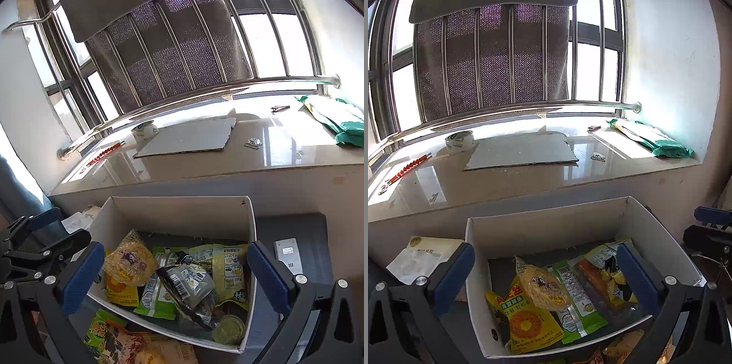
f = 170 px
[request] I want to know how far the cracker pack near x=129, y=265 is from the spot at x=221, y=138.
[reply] 33.4 cm.
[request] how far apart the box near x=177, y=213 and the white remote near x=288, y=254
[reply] 21.5 cm.
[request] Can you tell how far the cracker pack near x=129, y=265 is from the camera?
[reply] 24.3 cm.
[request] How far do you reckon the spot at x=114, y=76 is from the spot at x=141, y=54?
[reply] 17.4 cm.
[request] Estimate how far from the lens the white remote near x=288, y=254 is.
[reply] 23.2 cm.
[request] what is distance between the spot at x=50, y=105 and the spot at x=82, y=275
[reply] 89.6 cm.
